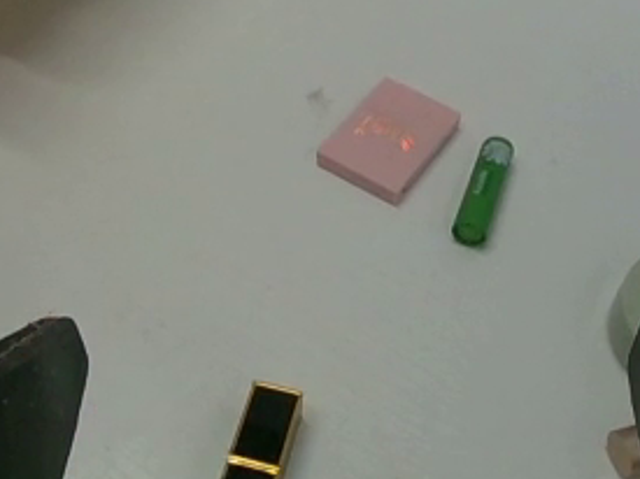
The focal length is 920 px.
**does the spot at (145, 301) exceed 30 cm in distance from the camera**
yes

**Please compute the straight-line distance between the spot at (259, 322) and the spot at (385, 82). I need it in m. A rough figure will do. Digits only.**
0.17

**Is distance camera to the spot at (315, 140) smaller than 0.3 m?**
no

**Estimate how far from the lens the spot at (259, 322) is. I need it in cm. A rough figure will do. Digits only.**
44

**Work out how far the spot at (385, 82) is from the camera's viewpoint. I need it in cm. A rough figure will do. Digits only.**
53

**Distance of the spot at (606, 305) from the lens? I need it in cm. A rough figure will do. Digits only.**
46

